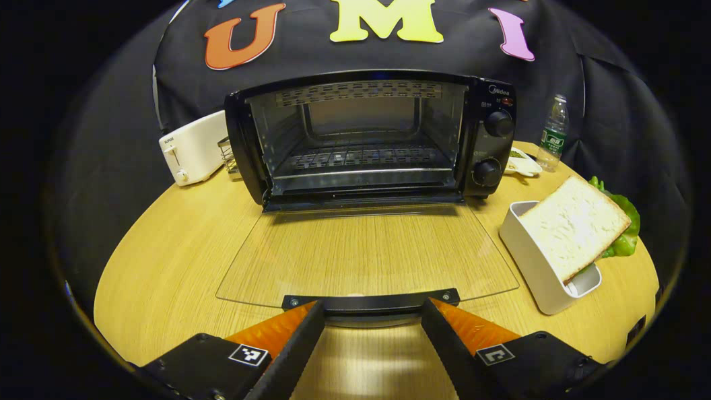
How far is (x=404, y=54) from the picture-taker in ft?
1.495

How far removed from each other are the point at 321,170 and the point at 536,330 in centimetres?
31.5

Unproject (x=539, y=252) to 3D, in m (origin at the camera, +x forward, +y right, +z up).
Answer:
(0.128, 0.156, -0.048)

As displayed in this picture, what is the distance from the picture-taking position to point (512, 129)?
0.175 meters

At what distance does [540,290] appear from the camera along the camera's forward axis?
120mm

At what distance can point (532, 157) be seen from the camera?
37.8cm

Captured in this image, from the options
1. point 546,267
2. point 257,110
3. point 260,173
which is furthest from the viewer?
point 260,173

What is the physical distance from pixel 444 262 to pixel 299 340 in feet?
0.509

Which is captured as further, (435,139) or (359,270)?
(435,139)

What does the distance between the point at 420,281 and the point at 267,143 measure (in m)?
0.251

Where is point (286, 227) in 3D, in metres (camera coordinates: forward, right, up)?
(0.257, -0.087, -0.037)

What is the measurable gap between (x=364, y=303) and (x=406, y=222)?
0.129m

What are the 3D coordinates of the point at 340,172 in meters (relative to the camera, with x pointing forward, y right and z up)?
(0.264, -0.019, 0.039)

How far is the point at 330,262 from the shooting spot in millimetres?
205

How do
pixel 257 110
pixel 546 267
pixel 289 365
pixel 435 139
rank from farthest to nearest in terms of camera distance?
pixel 435 139
pixel 257 110
pixel 546 267
pixel 289 365

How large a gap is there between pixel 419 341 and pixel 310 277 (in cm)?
11.9

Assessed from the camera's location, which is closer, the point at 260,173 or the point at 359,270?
the point at 359,270

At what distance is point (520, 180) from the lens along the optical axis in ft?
0.988

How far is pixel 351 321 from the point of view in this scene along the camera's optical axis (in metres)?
0.135

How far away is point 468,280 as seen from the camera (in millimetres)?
165

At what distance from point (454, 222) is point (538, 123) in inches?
27.37

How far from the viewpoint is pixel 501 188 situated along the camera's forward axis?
0.927 feet
